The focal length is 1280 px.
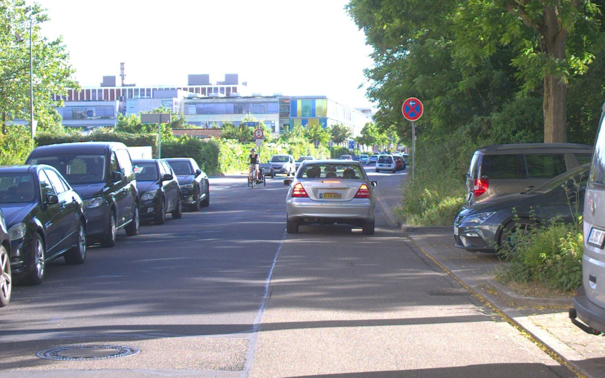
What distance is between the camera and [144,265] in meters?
18.0

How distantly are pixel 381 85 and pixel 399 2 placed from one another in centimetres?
2259

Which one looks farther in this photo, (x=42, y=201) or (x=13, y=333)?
(x=42, y=201)

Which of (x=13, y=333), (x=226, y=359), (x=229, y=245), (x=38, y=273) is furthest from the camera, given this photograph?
(x=229, y=245)

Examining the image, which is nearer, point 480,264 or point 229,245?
point 480,264

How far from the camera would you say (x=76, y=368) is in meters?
9.22

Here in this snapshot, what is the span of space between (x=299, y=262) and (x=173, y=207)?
10.5 meters

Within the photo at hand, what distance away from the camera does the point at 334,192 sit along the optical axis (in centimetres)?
2328

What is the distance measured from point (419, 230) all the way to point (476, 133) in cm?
1386

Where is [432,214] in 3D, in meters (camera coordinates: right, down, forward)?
(2.72, 0.53, 26.81)

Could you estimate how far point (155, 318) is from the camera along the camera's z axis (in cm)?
1195

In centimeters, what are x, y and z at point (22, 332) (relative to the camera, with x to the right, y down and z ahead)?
(-244, 125, 1115)

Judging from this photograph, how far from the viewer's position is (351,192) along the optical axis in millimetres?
23273

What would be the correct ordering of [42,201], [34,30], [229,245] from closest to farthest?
[42,201]
[229,245]
[34,30]

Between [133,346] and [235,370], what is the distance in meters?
1.42

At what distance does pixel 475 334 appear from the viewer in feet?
36.8

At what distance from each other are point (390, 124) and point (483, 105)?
47.7 feet

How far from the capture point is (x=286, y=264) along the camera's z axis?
59.2 ft

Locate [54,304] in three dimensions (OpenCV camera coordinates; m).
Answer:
(-2.58, 1.20, 13.35)

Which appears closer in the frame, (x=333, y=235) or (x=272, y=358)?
(x=272, y=358)

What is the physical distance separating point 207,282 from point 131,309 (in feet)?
9.18

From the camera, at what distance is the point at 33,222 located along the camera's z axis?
49.8 ft

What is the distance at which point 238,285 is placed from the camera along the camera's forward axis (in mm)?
15069
